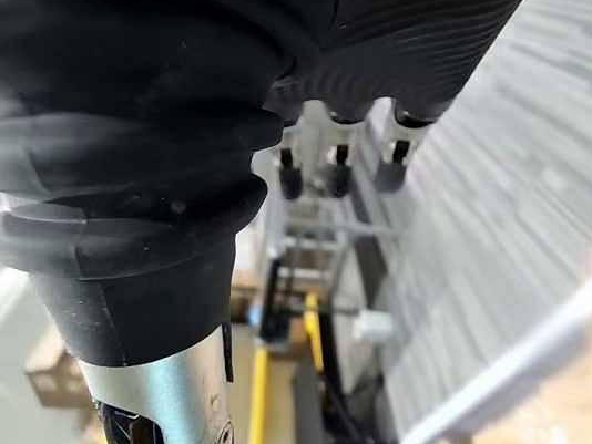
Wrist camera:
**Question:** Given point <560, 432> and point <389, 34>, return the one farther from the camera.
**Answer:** Point <560, 432>

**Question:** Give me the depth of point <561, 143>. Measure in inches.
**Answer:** 32.3 in

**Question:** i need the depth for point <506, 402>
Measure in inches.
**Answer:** 10.0 in

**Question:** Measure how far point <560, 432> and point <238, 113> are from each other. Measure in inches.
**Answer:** 10.7 in

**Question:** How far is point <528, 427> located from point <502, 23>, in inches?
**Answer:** 10.7 in

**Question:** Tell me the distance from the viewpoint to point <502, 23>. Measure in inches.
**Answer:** 2.7 in

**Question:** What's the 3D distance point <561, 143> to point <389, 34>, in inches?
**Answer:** 39.1 in

